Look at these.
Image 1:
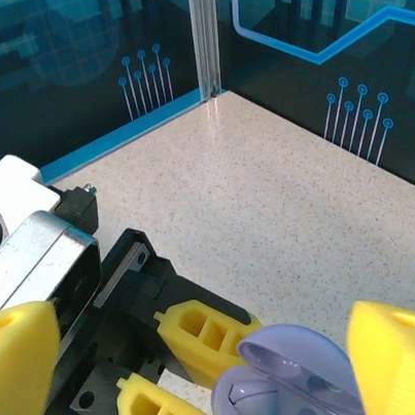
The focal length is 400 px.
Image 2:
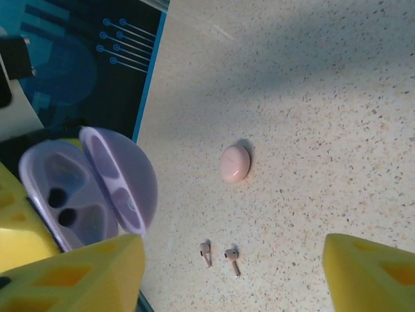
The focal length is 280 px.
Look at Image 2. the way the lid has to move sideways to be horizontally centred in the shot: right.
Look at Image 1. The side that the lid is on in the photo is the right.
